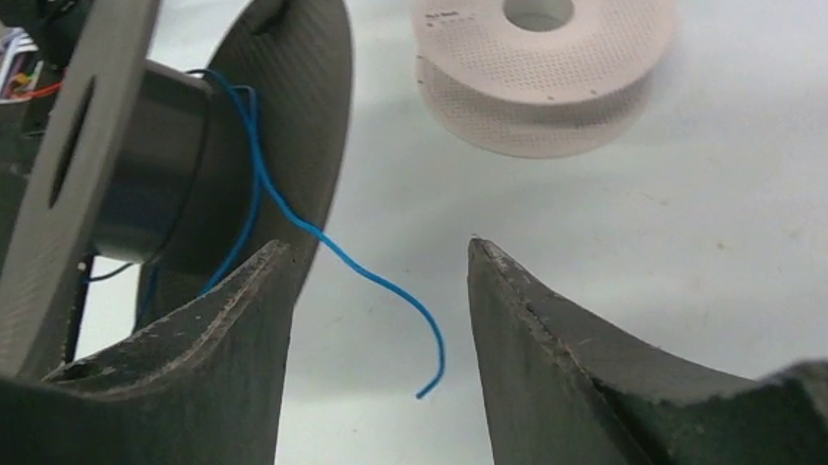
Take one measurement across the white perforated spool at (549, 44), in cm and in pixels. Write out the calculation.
True size ~ 18.1 cm
Edge pixels: (419, 44), (668, 44)
Size in the image = 668 - 419 = 249 px
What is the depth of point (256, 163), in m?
0.234
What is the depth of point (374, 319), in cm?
42.4
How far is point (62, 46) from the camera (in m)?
0.548
